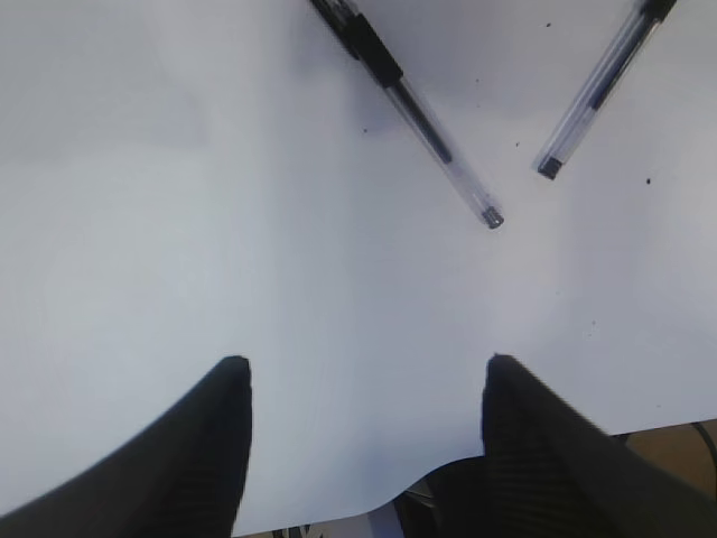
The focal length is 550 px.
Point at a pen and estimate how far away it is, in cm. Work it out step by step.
Position in the image: (643, 21)
Edge pixels: (591, 75), (613, 90)
Apparent size = sqrt((613 - 591)**2 + (90 - 75)**2) = 27 px
Physical size ~ 1.3 cm
Depth = focal length * physical size / apparent size = 550 * 1.3 / 27 = 26.5 cm
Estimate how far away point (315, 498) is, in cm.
29.2
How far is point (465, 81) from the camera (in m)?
0.25
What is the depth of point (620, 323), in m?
0.30
